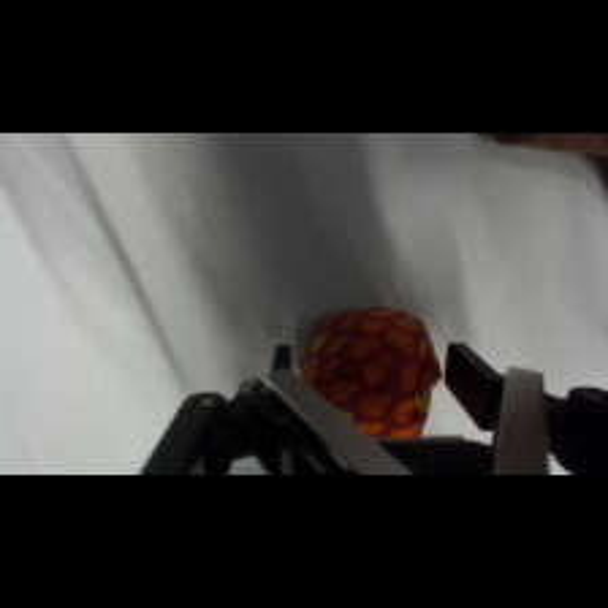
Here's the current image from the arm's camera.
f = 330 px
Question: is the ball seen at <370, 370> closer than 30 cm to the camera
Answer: Yep.

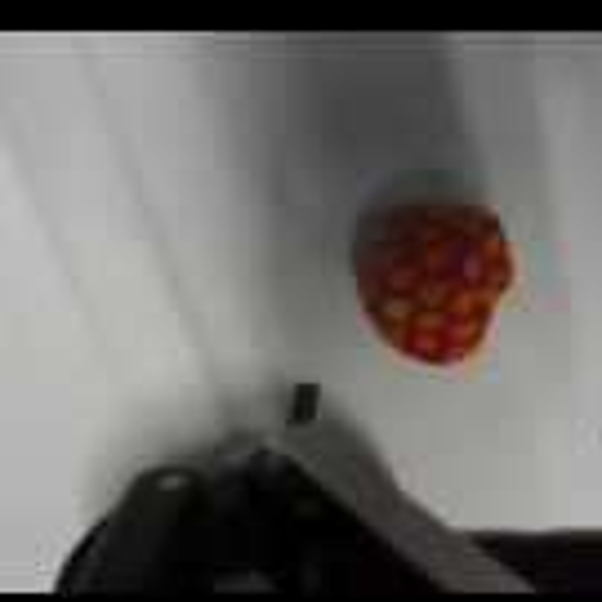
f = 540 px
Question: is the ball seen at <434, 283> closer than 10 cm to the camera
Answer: Nope.

